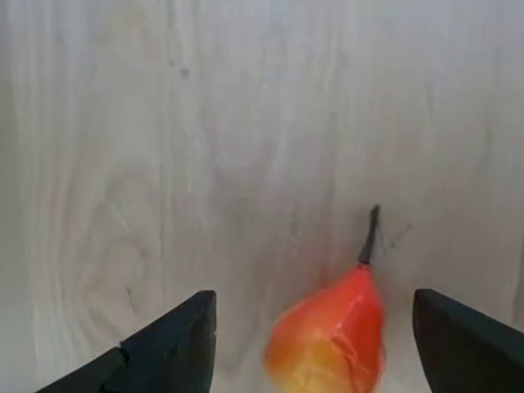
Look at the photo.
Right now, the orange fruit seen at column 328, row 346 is 21 millimeters from the gripper tips.
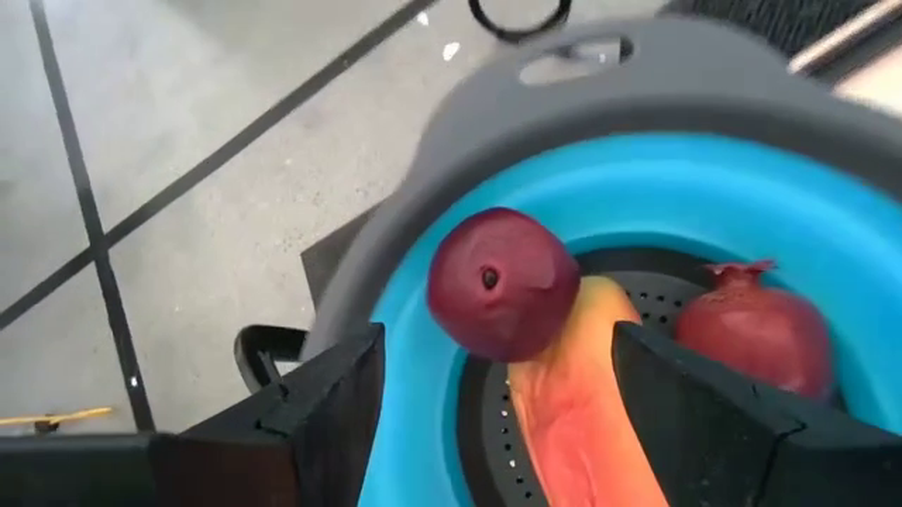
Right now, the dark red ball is 18 millimeters from the gripper tips.
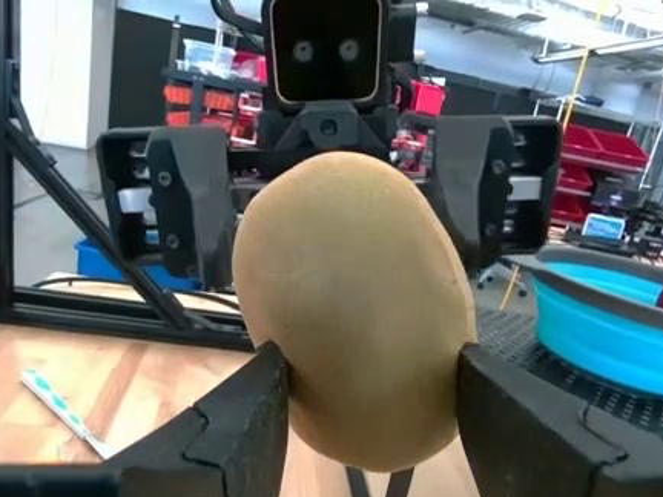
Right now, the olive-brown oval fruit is 19 millimeters from the gripper tips.
